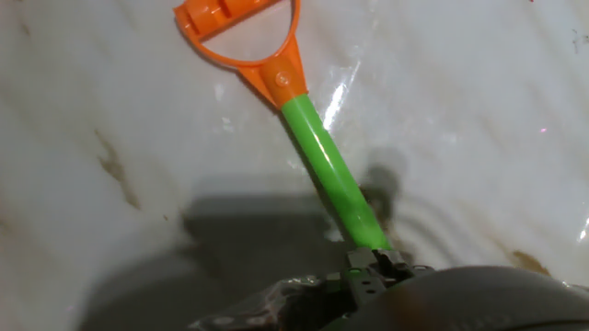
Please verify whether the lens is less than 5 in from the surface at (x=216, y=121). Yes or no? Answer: no
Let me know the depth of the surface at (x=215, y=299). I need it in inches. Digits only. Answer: 10.9
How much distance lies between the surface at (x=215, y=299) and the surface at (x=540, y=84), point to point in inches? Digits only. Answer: 10.3
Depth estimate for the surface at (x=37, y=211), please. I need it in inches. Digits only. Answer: 10.5
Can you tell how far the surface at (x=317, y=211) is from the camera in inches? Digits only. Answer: 11.0
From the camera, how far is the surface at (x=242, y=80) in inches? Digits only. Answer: 10.7
